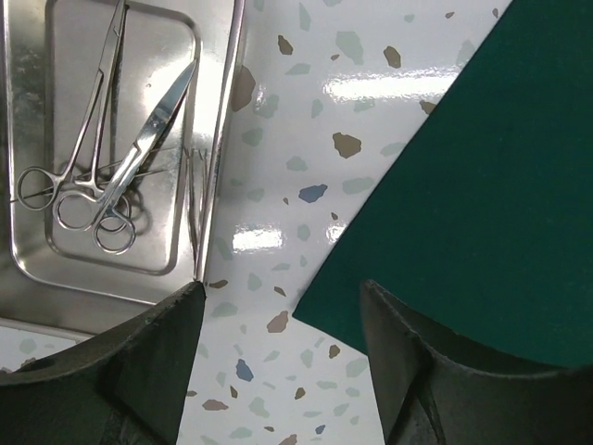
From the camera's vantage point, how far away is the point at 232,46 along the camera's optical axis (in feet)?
0.707

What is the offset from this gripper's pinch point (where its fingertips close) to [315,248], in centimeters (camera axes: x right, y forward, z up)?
(1.7, 10.6, 0.8)

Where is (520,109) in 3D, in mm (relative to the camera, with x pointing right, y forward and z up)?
(135, 222, 72)

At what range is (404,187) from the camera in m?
0.239

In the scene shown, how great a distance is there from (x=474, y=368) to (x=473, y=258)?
21.0cm

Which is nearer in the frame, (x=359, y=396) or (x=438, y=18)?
(x=438, y=18)

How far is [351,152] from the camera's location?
0.767ft

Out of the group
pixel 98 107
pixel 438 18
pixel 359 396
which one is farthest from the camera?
pixel 359 396

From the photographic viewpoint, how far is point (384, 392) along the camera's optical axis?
4.38 inches

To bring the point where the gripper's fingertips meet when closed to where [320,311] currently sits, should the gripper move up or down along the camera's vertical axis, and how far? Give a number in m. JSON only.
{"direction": "down", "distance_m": 0.040}

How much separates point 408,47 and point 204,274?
20.0 centimetres

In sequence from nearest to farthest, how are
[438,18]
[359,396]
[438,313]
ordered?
[438,18]
[438,313]
[359,396]

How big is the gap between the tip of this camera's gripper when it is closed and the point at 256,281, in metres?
0.119

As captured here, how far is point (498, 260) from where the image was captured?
252mm

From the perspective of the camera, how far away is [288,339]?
27.7cm

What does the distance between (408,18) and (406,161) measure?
0.084m

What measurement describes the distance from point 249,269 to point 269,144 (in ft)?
0.294

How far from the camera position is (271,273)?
261mm

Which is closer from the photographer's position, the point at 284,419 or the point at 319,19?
the point at 319,19

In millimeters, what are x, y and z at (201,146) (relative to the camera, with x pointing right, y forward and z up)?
(-66, 235, 51)

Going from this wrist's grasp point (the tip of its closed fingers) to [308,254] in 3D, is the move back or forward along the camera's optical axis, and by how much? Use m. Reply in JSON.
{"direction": "forward", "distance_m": 0.107}

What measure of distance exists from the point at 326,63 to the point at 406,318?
0.172 metres

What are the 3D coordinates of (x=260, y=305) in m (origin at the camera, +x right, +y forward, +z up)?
(-0.031, 0.269, -0.059)

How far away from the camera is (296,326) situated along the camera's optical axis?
0.897 ft

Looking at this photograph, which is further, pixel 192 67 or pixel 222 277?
pixel 222 277

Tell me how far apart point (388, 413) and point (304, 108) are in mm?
178

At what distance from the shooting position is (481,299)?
26.1cm
